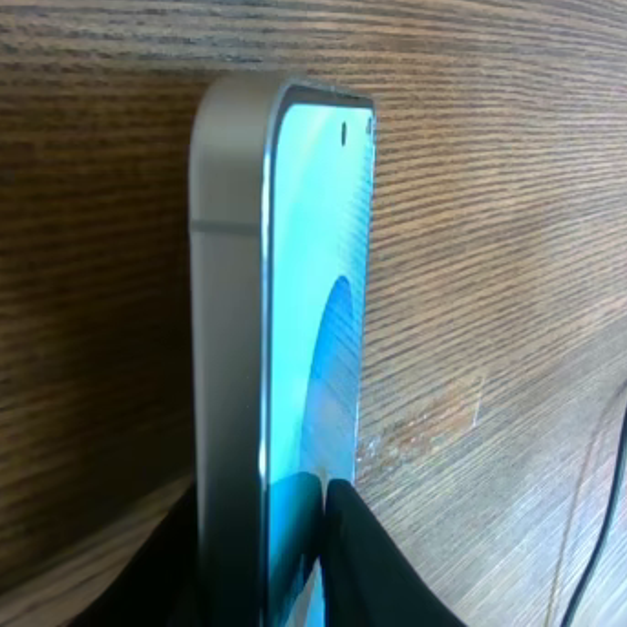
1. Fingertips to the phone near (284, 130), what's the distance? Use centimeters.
Looks like 6.2 cm.
